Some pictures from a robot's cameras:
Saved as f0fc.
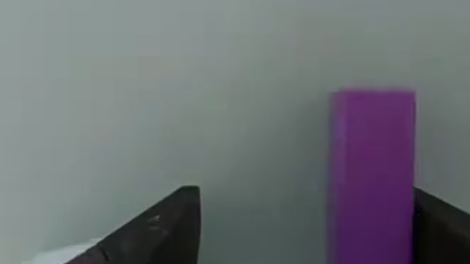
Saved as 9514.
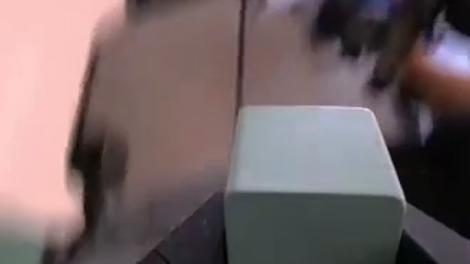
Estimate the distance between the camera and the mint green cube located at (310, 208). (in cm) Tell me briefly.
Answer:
It's roughly 8.0 centimeters from the lens.
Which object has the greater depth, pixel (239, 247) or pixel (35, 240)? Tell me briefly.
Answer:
Probably pixel (35, 240).
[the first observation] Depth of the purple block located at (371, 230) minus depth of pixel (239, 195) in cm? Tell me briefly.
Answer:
Just about -2.3 centimeters.
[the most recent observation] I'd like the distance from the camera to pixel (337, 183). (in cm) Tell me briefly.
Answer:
8.1 centimeters, roughly.
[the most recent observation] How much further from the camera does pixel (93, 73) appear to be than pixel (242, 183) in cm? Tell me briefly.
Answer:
Something like 30.6 centimeters.
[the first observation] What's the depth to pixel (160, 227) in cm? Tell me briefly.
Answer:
Its depth is about 8.4 centimeters.
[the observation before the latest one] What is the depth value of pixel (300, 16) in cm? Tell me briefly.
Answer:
11.0 centimeters or so.
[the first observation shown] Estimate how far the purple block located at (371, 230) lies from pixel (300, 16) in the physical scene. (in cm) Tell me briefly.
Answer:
Close to 5.2 centimeters.
